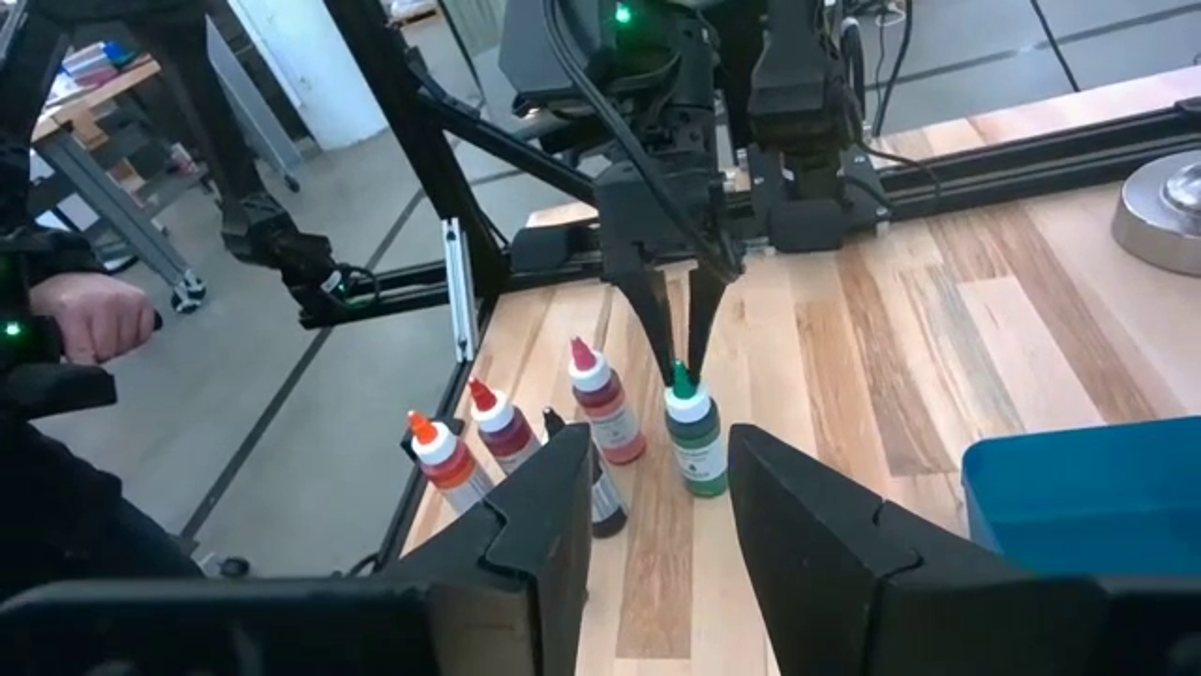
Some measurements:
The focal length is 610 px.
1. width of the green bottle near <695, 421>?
about 3.3 cm
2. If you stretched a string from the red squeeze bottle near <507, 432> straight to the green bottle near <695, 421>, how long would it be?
about 13.4 cm
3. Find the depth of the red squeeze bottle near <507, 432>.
about 42.8 cm
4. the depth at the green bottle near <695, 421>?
about 37.9 cm
